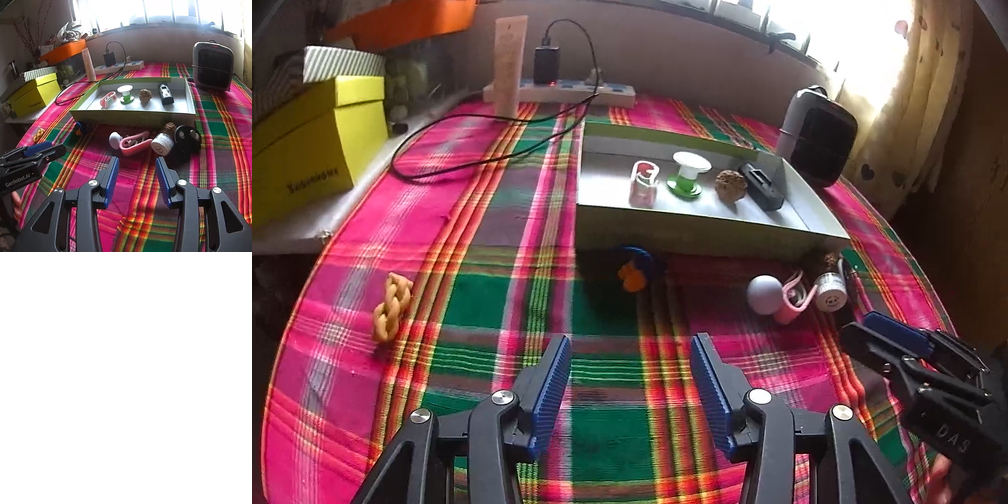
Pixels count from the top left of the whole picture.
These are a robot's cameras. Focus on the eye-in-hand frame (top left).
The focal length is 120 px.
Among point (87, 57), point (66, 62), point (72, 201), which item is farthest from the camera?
point (66, 62)

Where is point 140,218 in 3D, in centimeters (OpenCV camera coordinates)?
(1.4, 10.3, 10.4)

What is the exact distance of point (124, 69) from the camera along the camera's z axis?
476 mm

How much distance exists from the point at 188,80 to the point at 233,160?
285 mm

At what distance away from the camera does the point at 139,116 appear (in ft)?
0.620

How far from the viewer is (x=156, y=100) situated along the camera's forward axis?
260mm

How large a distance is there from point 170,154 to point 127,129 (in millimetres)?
88

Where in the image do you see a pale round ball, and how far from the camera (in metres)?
(115,140), 0.172 metres

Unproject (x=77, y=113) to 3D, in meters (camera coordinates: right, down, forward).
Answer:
(-0.100, -0.026, 0.232)

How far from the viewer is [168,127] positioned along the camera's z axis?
0.159 meters

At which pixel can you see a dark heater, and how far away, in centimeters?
(212, 66), 21.6 centimeters

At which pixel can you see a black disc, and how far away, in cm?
(187, 138), 14.9 cm

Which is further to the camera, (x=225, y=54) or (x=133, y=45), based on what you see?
(x=133, y=45)

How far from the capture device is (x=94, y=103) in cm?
30.6

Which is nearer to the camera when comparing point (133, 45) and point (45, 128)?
point (45, 128)

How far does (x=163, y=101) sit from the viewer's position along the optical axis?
9.30 inches

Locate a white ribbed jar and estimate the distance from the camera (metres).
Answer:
(162, 144), 0.144 metres

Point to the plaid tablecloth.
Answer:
[243,135]

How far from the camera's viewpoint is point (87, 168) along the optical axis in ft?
0.552

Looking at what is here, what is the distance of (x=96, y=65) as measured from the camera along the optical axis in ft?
2.170

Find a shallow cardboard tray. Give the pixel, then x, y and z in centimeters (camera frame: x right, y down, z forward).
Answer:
(133, 116), at (1.2, -1.5, 19.5)

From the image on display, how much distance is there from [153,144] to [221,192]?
0.109m

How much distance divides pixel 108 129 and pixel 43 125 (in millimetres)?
233
